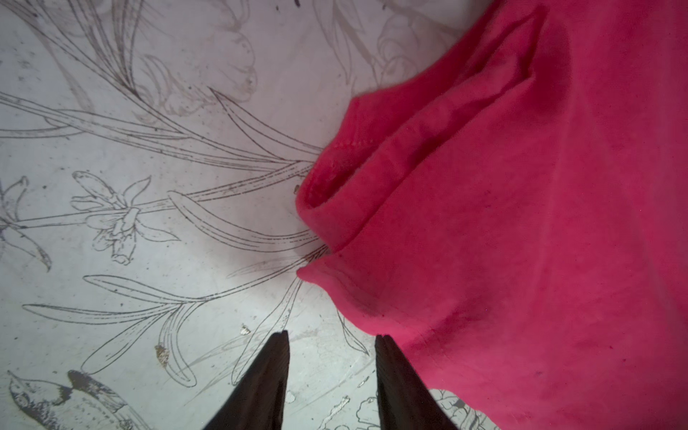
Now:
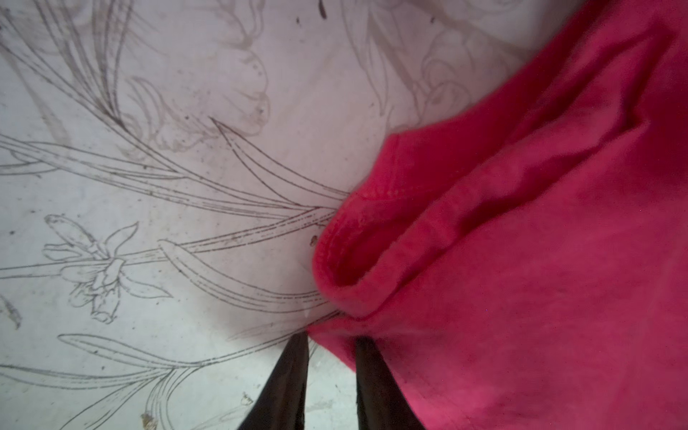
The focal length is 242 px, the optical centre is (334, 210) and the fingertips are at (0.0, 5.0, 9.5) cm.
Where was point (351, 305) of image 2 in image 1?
[328, 236]
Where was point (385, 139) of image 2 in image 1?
[349, 102]
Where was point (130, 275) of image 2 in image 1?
[144, 222]
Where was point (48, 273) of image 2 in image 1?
[75, 222]
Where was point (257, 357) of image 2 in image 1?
[252, 291]
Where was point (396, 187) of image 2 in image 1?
[359, 139]
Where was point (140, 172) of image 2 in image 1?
[152, 133]
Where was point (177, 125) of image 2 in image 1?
[182, 94]
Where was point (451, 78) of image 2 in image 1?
[401, 53]
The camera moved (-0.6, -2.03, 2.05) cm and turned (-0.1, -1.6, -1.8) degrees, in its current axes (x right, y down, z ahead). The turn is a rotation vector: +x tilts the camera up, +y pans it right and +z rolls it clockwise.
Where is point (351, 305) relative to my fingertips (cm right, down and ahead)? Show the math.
In image 1: (328, 236)
Lens distortion: small
Corrected for the turn = (328, 236) rotated by (0.1, 1.6, 1.8) degrees = (334, 235)
Parallax in y = 235 - 305 = -70 px
Pixels from centre = 235 - 210 = 25 px
Depth = (focal length · move down - pixels from centre · move ahead) / parallax = (242 · (-2.03) - 25 · 2.05) / (-70) = (-491.26 - 51.25) / (-70) = -542.51 / (-70) = 7.8 cm
Right of the camera ≈ 0.6 cm
Down from the camera ≈ 2.8 cm
Offset = (right, down, depth) - fingertips = (0.6, 2.8, 7.8) - (0.0, 5.0, 9.5) = (0.6, -2.2, -1.7) cm
Would the fingertips close on that exact spot? no
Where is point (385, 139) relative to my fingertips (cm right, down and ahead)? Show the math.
In image 1: (349, 102)
Lens distortion: small, but non-square pixels can throw off triangulation
Depth ≈ 8.5 cm
Right of the camera = (x - centre x) · depth / focal length = (385 - 334) · 8.5 / 242 = 1.8 cm
Down from the camera = (y - centre y) · depth / focal length = (139 - 210) · 8.5 / 242 = -2.5 cm
Offset = (right, down, depth) - fingertips = (1.8, -2.5, 8.5) - (0.0, 5.0, 9.5) = (1.8, -7.5, -1.0) cm
Would the fingertips close on that exact spot? no
